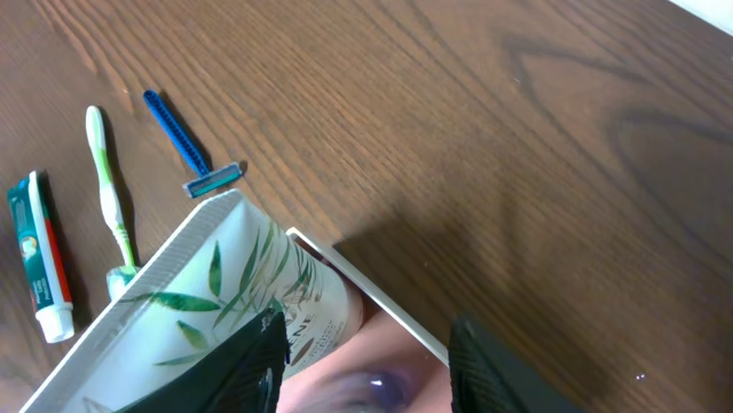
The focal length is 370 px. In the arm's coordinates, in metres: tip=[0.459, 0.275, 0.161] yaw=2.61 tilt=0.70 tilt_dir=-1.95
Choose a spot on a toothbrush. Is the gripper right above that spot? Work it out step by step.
Toothbrush: pixel (95, 125)
Spot straight below the gripper: (394, 318)
Offset right in the picture ≈ -0.249 m
Offset up in the picture ≈ 0.154 m
Picture right, in the arm's axes = (cos(yaw), sin(yaw)) = (cos(2.61), sin(2.61)) = (-0.862, 0.507)
Picture up, in the arm's axes = (-sin(yaw), cos(yaw)) = (-0.507, -0.862)
Move = offset right · picture right + offset up · picture up = -0.249 · (-0.862, 0.507) + 0.154 · (-0.507, -0.862) = (0.137, -0.259) m
New position = tip + move = (0.459, 0.275) + (0.137, -0.259) = (0.596, 0.016) m
Distance to move = √(0.137² + (-0.259)²) = 0.293 m
Lined up (within 0.02 m)? 0.293 ≥ 0.02, so no
